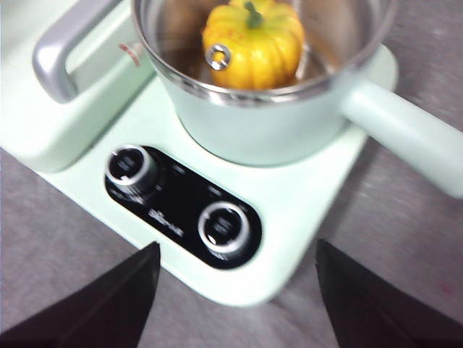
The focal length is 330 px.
the pumpkin at (x=254, y=44) up/down offset (gripper frame) ... 7.3 cm up
the pumpkin at (x=254, y=44) ahead of fingertips along the approach axis ... 13.8 cm
the pumpkin at (x=254, y=44) sideways correction ... 1.1 cm to the right
